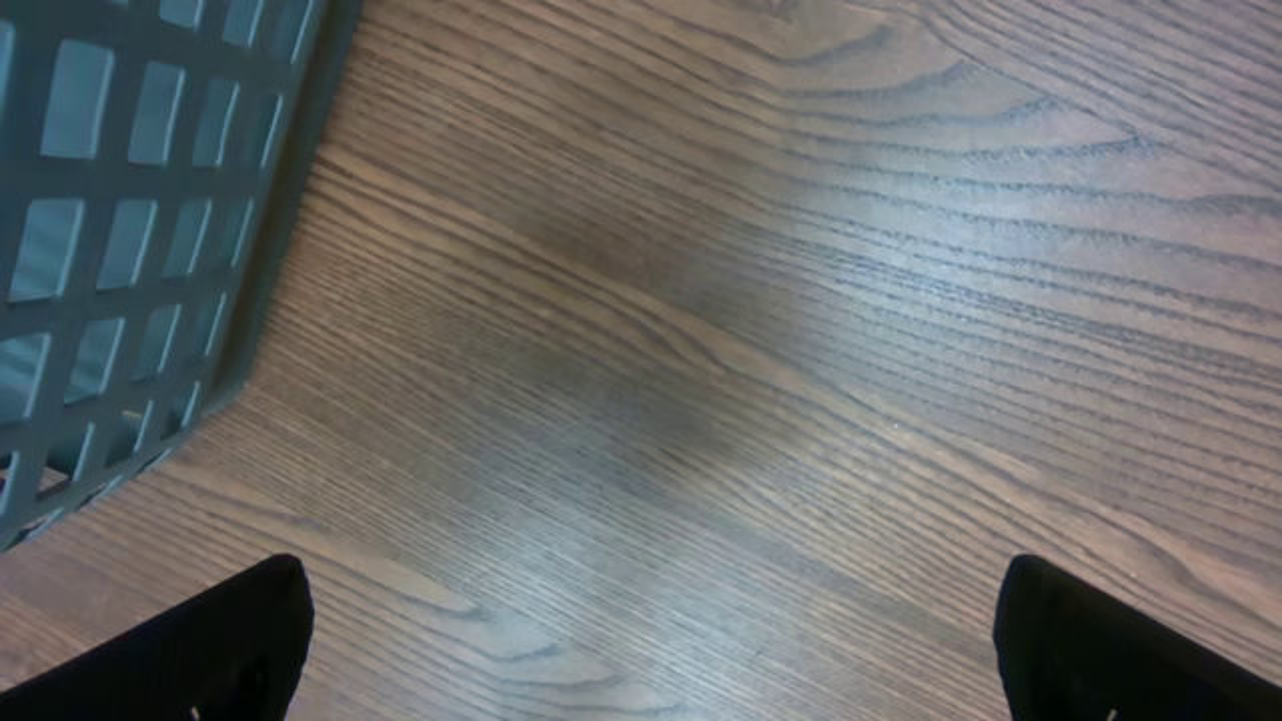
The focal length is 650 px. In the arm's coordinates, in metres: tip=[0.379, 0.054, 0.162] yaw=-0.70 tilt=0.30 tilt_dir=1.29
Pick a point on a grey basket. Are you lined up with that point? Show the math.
Grey basket: at (167, 93)
Where the gripper would land: (696, 372)
Offset right in the picture: about -0.132 m
Offset up in the picture: about 0.087 m
Picture right, in the arm's axes = (cos(yaw), sin(yaw)) = (cos(-0.70), sin(-0.70)) = (0.765, -0.644)
Picture up, in the arm's axes = (-sin(yaw), cos(yaw)) = (0.644, 0.765)
Move = offset right * picture right + offset up * picture up = -0.132 * (0.765, -0.644) + 0.087 * (0.644, 0.765) = (-0.045, 0.152) m
New position = tip + move = (0.379, 0.054) + (-0.045, 0.152) = (0.334, 0.206) m
Distance to move = sqrt((-0.045)^2 + 0.152^2) = 0.159 m
Lined up (within 0.02 m)? 0.159 >= 0.02, so no
